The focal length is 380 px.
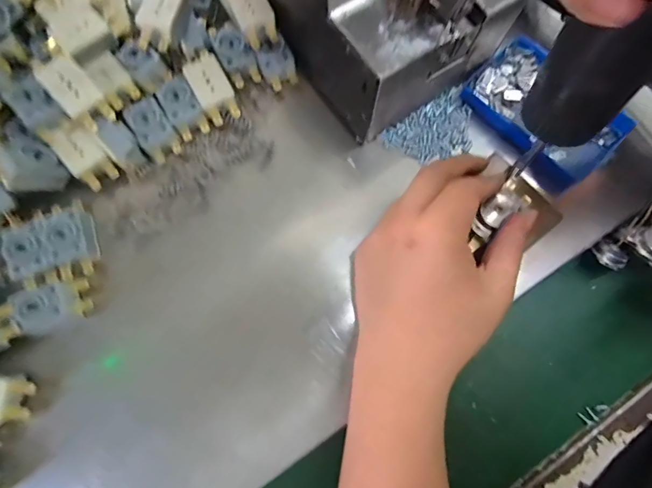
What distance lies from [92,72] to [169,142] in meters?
0.079

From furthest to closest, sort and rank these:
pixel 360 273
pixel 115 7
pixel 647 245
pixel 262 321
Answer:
1. pixel 262 321
2. pixel 115 7
3. pixel 647 245
4. pixel 360 273

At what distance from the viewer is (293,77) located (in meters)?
0.303

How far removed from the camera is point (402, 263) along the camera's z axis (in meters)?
0.208

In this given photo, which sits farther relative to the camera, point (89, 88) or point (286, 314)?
point (286, 314)

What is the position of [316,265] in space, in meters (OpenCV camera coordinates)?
(-0.012, 0.027, 0.459)

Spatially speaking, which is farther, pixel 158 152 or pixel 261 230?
pixel 261 230

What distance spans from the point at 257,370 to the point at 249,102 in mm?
255

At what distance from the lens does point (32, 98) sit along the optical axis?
26.3cm

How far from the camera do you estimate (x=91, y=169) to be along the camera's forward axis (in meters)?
0.276

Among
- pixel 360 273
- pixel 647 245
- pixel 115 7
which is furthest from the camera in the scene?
pixel 115 7

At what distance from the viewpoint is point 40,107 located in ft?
0.859

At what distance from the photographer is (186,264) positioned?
404 millimetres

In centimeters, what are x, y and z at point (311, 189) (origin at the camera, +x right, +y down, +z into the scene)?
(-1.7, -6.6, 45.6)

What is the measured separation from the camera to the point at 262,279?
43.7 centimetres

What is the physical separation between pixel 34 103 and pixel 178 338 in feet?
0.728

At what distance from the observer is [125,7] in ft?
0.987

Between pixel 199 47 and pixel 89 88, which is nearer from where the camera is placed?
pixel 89 88

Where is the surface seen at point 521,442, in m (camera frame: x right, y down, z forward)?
(0.161, 0.164, 0.312)

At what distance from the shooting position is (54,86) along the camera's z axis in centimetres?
25.4

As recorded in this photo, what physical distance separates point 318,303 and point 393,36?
11.82 inches

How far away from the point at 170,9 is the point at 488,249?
271mm

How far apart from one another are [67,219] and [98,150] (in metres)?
0.056
